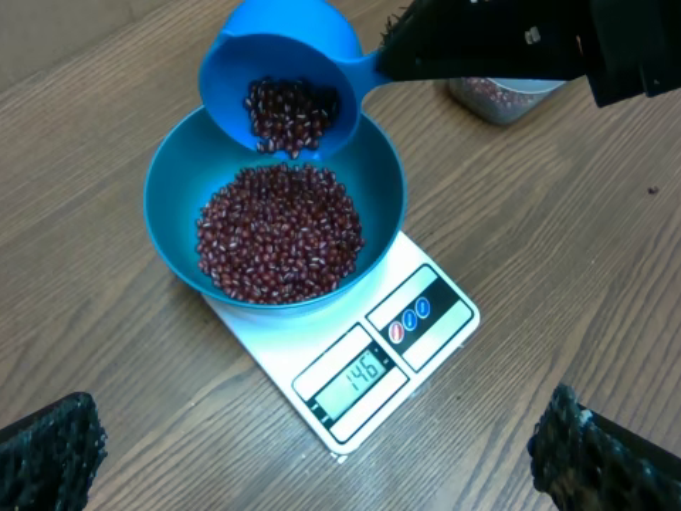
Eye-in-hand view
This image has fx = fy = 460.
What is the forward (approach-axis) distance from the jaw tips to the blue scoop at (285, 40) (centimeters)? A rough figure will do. about 16 centimeters
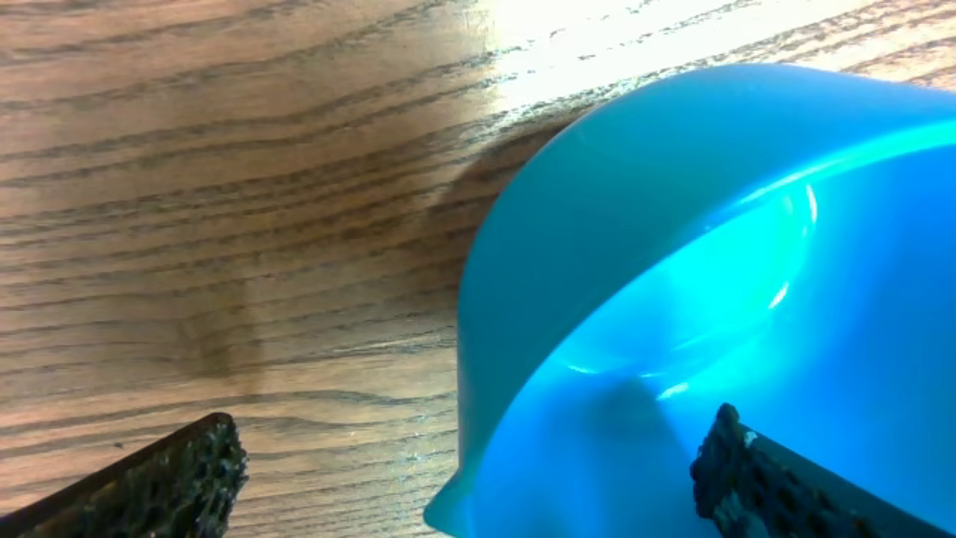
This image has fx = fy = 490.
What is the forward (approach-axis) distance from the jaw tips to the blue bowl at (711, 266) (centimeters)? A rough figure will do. about 3 centimeters
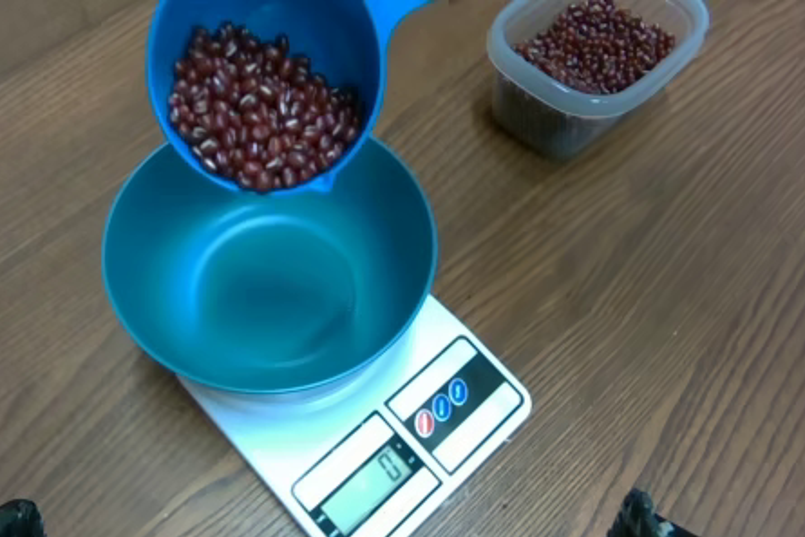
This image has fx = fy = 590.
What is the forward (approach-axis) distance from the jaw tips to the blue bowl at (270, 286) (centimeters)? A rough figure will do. about 26 centimeters
